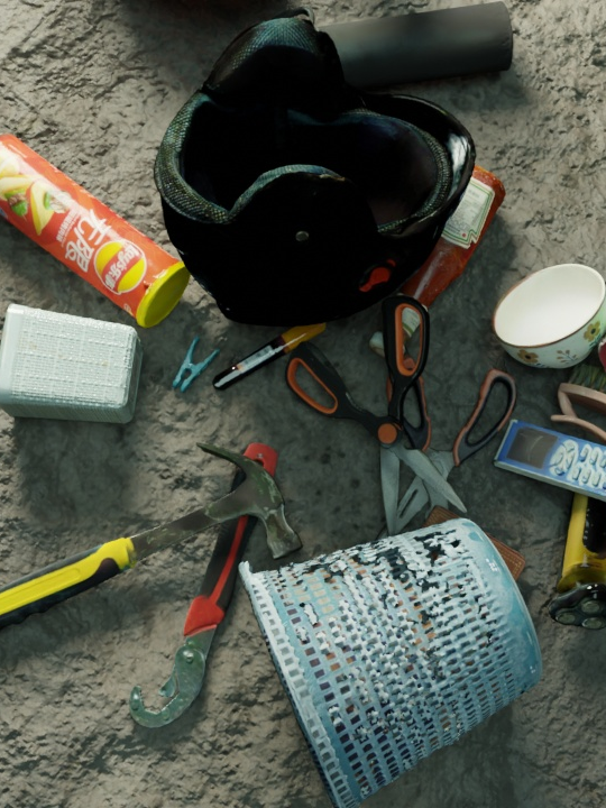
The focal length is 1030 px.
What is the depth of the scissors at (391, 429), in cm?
95.4
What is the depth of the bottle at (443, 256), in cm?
99.9
